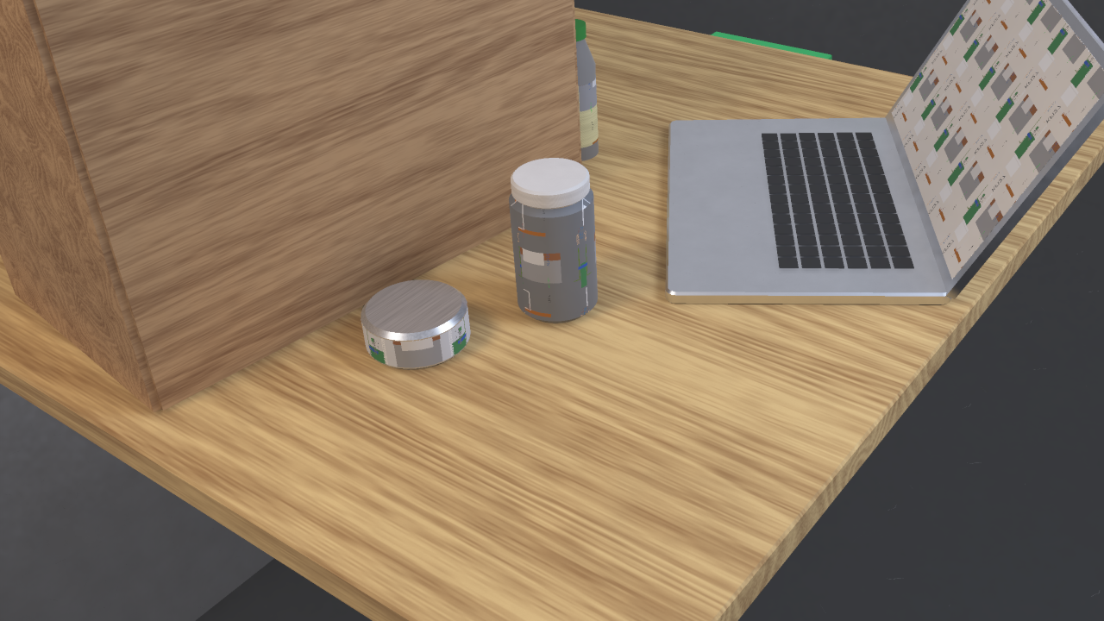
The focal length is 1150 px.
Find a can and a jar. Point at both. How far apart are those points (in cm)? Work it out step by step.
Can: at (416, 324), depth ≈ 89.1 cm
Jar: at (554, 240), depth ≈ 89.3 cm
Offset across the image ≈ 12.6 cm
Depth offset = 89.3 - 89.1 = 0.2 cm
Distance = √(offset across the image² + depth offset²) = √(12.6² + 0.2²) = 12.6 cm
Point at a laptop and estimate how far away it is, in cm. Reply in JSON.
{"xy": [889, 174], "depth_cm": 110.0}
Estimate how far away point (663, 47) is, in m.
1.437
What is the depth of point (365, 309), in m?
0.913
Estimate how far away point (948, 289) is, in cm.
92.7
